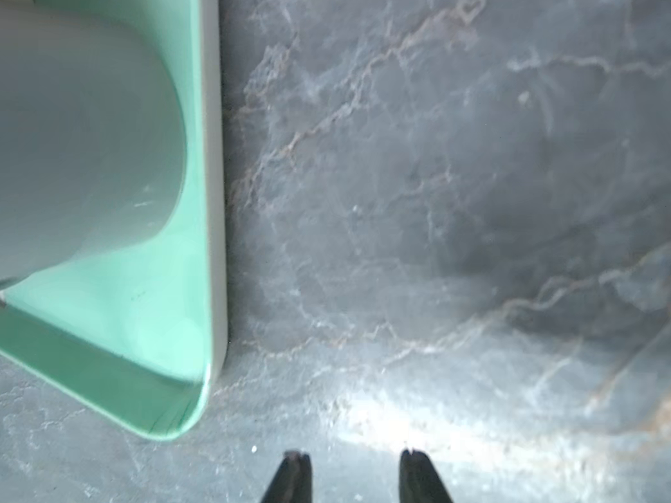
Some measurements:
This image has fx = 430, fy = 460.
**Judge whether the spot at column 642, row 413 lies more than 9 inches away from the camera.**
no

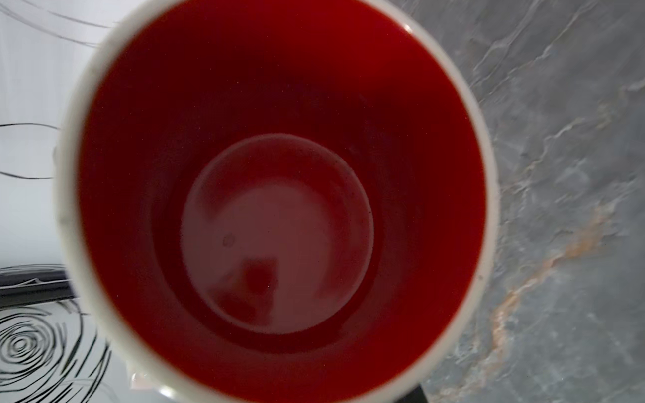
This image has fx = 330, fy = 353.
**Judge whether the spot at column 610, row 166 lies more than 10 inches away from the camera.**
no

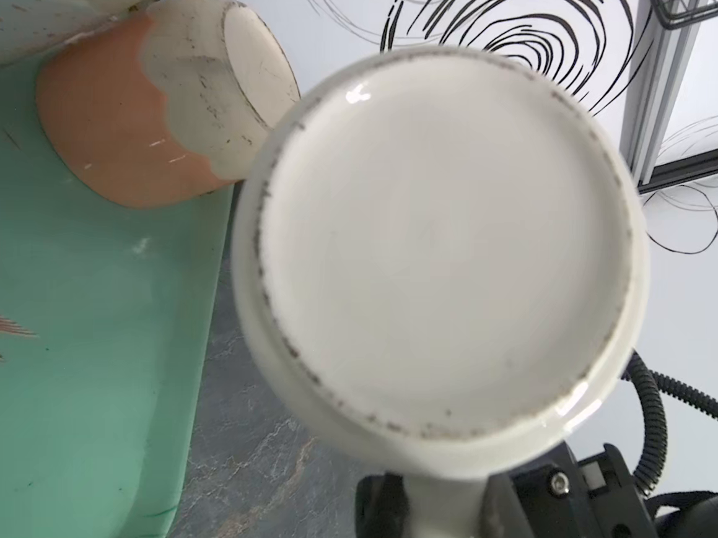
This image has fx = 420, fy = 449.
**Judge whether the spot at column 717, row 361 lies more than 10 inches away from the camera.**
yes

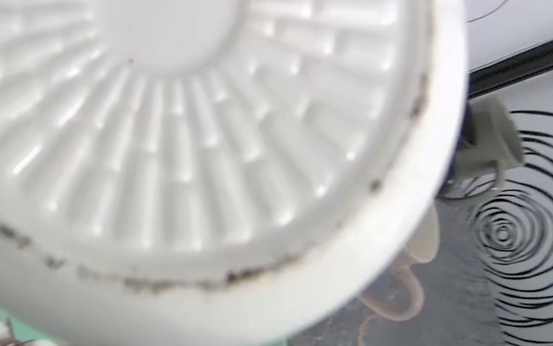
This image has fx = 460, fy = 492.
**Judge whether the spot at column 219, row 68 lies more than 1.4 inches away from the camera.**
yes

